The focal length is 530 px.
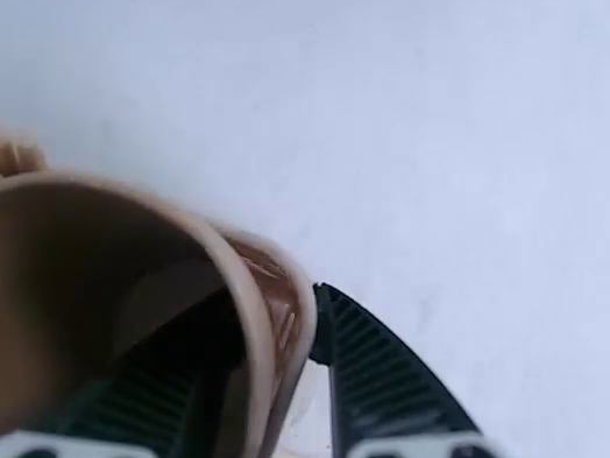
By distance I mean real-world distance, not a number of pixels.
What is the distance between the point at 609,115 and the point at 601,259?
89mm

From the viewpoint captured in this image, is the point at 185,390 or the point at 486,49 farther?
the point at 486,49

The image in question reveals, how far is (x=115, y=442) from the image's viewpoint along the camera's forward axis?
0.081m

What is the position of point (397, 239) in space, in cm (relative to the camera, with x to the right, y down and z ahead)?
(5.4, 0.6, 31.3)

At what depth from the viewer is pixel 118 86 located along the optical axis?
0.328m

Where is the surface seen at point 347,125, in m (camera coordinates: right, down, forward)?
(0.026, -0.064, 0.326)

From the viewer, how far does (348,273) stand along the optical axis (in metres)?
0.307

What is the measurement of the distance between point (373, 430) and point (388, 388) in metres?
0.012

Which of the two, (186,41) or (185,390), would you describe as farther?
(186,41)

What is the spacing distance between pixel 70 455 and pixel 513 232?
0.947ft

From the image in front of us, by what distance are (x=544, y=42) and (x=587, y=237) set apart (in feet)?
0.410

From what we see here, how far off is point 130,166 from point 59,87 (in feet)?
0.237

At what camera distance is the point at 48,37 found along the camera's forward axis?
0.333m

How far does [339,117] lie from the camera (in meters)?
0.327

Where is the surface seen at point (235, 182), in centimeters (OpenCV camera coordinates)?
(-4.2, -2.8, 31.8)

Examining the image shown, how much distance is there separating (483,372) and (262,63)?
22.4 centimetres

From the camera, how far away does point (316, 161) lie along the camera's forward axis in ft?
1.053

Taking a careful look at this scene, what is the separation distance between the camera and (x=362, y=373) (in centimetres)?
10.0

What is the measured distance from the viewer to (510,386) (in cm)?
30.1

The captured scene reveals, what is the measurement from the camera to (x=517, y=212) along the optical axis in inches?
12.56
